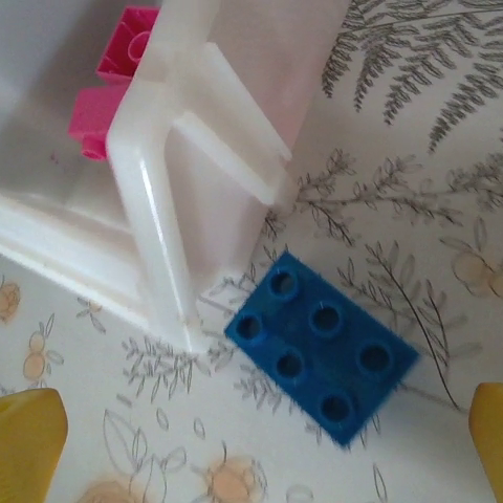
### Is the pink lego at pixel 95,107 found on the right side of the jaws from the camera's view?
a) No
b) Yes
a

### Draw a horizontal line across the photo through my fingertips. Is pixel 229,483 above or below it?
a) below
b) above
a

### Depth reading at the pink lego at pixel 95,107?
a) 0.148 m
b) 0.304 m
a

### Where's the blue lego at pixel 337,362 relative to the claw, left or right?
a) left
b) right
b

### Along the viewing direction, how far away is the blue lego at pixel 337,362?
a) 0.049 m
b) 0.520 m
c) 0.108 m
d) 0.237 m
c

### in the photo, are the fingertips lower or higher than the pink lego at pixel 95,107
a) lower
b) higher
a

